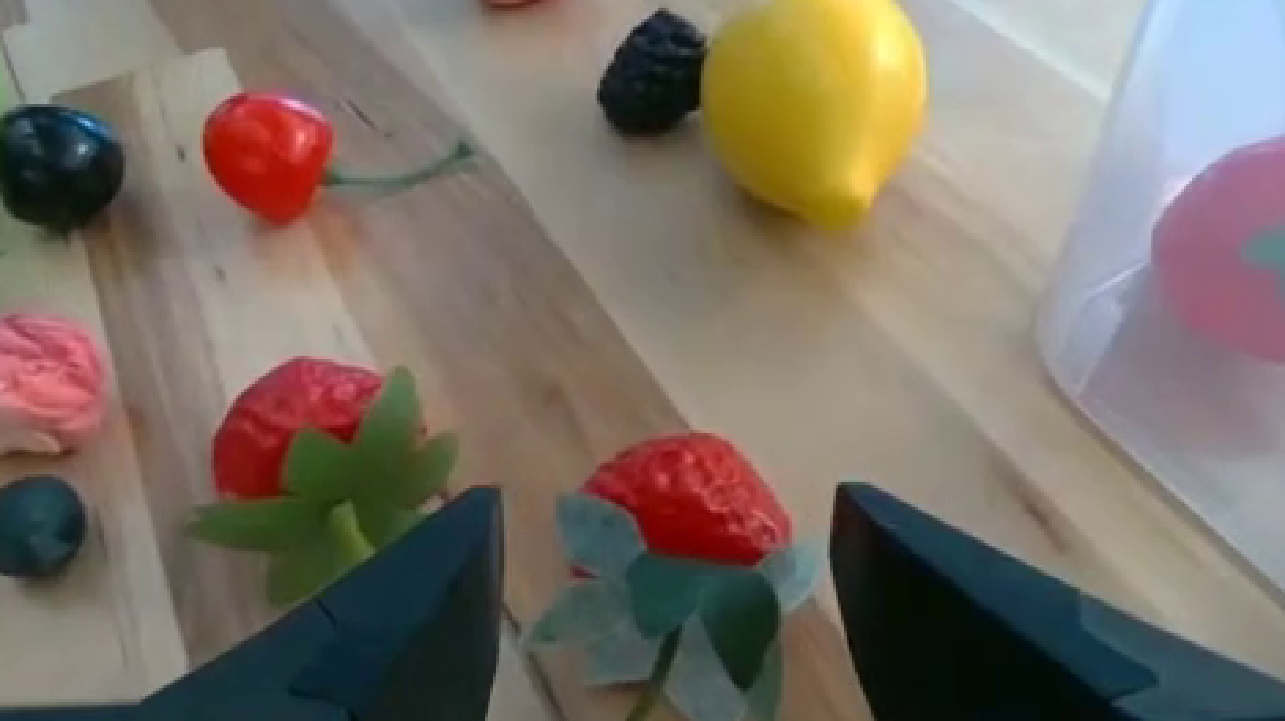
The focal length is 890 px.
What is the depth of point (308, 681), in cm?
6.0
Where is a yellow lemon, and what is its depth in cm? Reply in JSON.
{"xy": [812, 80], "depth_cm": 16.1}
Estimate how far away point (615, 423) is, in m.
0.156
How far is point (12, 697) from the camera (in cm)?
12.8
